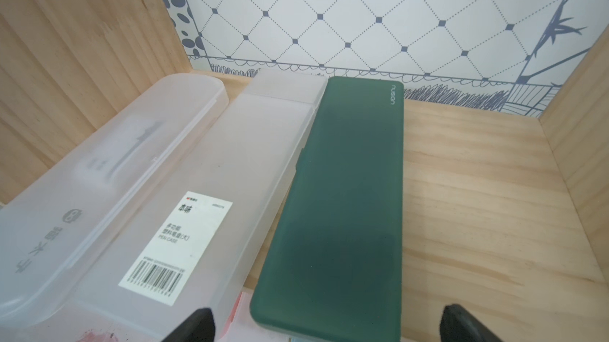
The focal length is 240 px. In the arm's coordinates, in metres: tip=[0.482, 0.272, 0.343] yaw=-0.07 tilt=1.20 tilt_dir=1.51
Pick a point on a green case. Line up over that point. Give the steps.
Green case: pixel (327, 294)
Spot straight below the gripper: (327, 330)
Offset right in the image ≈ 0.000 m
Offset up in the image ≈ 0.013 m
Image right, in the arm's axes = (cos(yaw), sin(yaw)) = (cos(-0.07), sin(-0.07)) = (0.998, -0.070)
Image up, in the arm's axes = (-sin(yaw), cos(yaw)) = (0.070, 0.998)
Move = offset right × image right + offset up × image up = 0.000 × (0.998, -0.070) + 0.013 × (0.070, 0.998) = (0.001, 0.013) m
Goal = tip + move = (0.482, 0.272) + (0.001, 0.013) = (0.483, 0.285) m
Distance to move = √(0.001² + 0.013²) = 0.013 m
Already lined up (within 0.02 m)? 0.013 < 0.02, so yes
